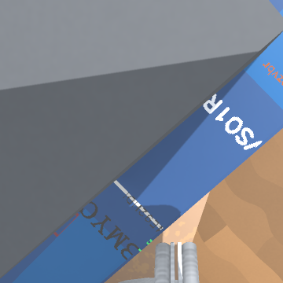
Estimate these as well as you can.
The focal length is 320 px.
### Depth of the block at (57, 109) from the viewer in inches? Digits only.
1.2

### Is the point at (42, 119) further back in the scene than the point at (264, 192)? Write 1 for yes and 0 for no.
0

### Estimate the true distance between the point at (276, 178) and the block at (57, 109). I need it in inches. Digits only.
3.5

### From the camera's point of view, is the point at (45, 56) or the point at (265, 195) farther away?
point at (265, 195)

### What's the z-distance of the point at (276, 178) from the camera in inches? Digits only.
4.0

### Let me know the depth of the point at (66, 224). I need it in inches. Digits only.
4.1

